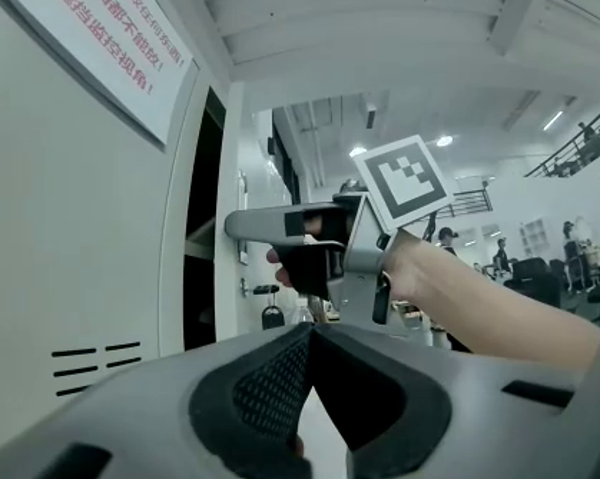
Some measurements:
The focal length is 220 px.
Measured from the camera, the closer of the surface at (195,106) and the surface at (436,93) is the surface at (195,106).
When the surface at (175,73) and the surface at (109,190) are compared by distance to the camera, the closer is the surface at (109,190).
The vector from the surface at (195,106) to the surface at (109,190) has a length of 6.7 in.
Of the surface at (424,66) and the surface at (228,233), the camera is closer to the surface at (228,233).
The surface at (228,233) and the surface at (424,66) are 58.9 in apart.
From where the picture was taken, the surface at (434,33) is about 33.2 in away.
